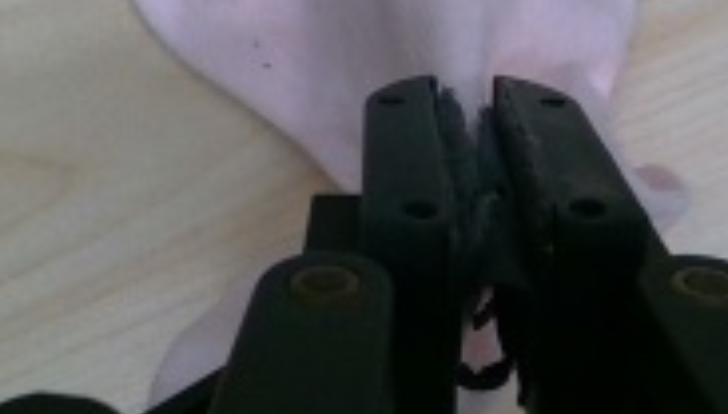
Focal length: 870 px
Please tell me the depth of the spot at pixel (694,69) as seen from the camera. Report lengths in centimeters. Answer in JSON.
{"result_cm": 14.9}
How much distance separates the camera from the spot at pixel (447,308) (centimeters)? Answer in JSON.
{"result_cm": 8.2}
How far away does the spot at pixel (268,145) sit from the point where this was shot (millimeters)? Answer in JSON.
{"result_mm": 149}
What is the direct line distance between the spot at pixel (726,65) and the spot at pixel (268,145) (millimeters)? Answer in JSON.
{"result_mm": 82}
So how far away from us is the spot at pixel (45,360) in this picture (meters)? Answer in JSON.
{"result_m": 0.157}
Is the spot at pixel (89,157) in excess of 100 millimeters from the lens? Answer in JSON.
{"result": true}
